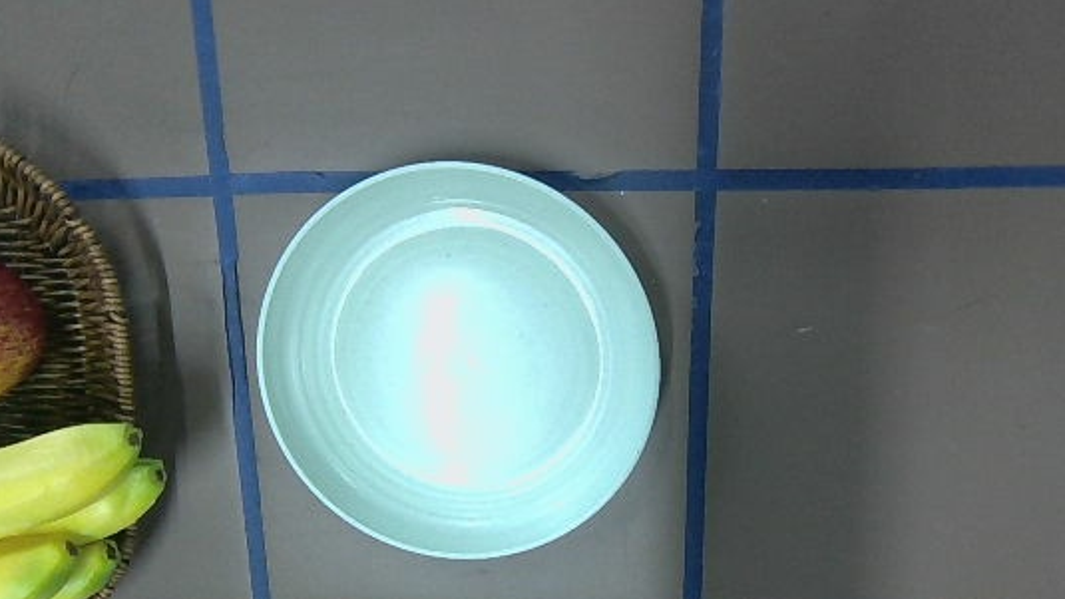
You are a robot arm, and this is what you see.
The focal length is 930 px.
I'd like the distance from the camera to the plate. I need it in m. Roughly 0.470 metres.
Let's figure out how wide the plate is. I need it in m. That'd be about 0.196 metres.
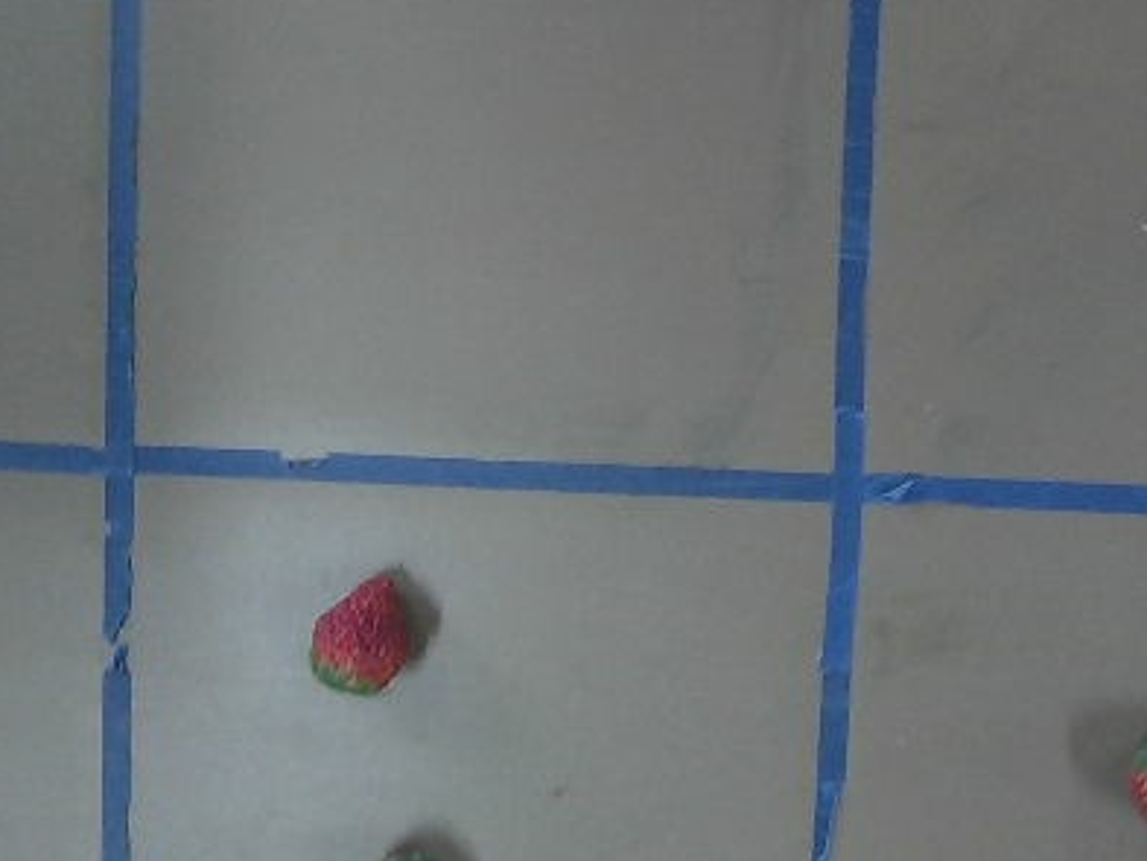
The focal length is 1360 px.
I'd like the distance from the camera to the red strawberry located at (x=357, y=643). I need it in m. Roughly 0.434 metres.
Let's figure out how wide the red strawberry located at (x=357, y=643) is. I need it in m. That'd be about 0.036 metres.
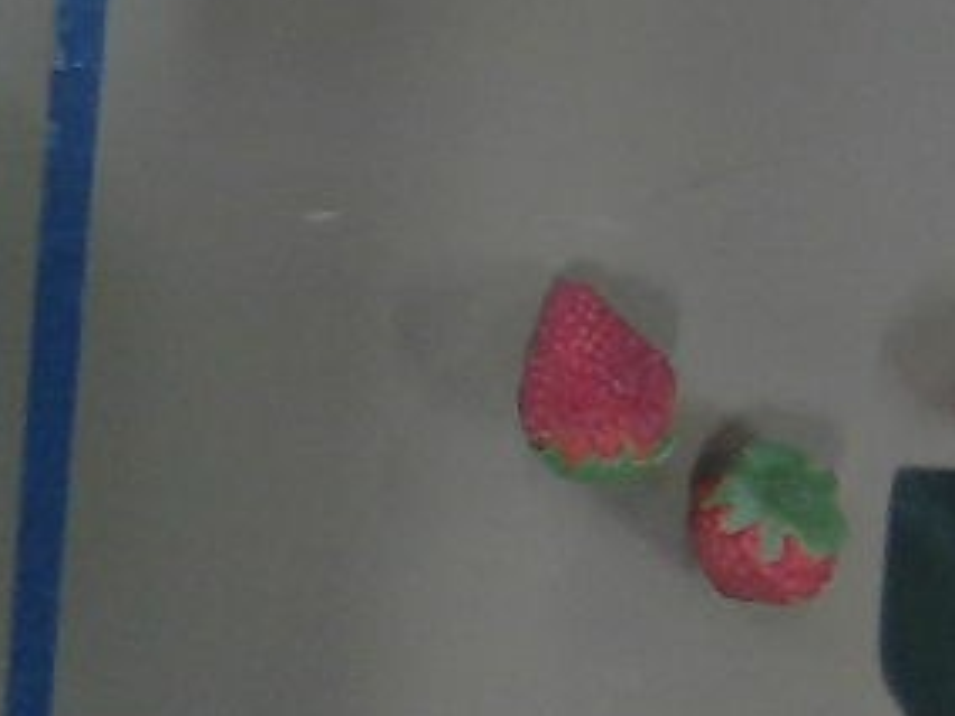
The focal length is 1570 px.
I'd like the distance from the camera to the red strawberry located at (x=593, y=405). I need it in m. Roughly 0.302 metres.
